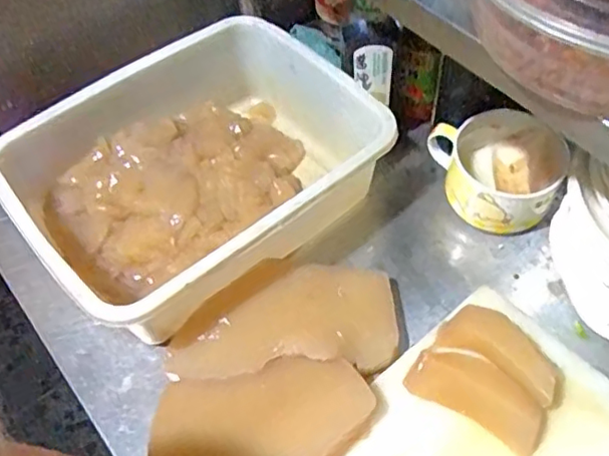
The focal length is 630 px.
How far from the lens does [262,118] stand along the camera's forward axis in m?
0.88

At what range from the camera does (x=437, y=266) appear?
2.457ft

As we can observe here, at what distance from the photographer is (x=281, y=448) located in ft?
1.84

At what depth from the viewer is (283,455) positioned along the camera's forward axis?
1.829ft

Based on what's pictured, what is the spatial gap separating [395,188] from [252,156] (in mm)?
207

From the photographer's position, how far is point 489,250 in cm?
74.4

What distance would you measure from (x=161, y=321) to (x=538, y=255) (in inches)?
17.31

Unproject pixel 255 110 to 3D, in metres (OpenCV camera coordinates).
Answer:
(-0.068, -0.164, 0.884)

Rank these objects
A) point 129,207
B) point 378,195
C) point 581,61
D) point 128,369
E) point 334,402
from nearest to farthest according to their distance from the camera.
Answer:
point 581,61 → point 334,402 → point 128,369 → point 129,207 → point 378,195

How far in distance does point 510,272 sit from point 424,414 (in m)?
0.22

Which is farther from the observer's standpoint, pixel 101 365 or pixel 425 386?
pixel 101 365

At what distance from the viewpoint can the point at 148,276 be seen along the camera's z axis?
0.71 metres

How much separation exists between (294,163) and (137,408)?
364 mm

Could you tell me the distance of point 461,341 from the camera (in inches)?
24.56

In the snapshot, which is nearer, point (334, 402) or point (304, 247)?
point (334, 402)

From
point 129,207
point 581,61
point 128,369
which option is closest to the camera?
point 581,61

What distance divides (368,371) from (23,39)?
24.52 inches

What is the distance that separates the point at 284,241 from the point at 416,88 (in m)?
0.31

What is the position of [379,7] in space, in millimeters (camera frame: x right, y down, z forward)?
(88, -258, 738)

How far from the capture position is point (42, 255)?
1.954 ft

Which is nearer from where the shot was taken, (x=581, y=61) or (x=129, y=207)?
(x=581, y=61)

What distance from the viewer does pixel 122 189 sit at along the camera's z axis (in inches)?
30.02

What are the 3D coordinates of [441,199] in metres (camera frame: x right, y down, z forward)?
(0.173, -0.035, 0.782)
